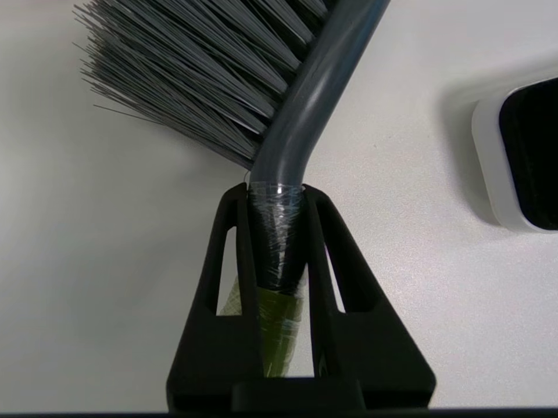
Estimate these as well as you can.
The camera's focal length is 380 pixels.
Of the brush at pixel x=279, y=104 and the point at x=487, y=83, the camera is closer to the brush at pixel x=279, y=104.
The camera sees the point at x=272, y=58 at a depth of 11.0 cm.
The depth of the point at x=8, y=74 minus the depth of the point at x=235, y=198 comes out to 4.1 cm.
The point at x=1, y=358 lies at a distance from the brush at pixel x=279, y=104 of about 16.3 cm.
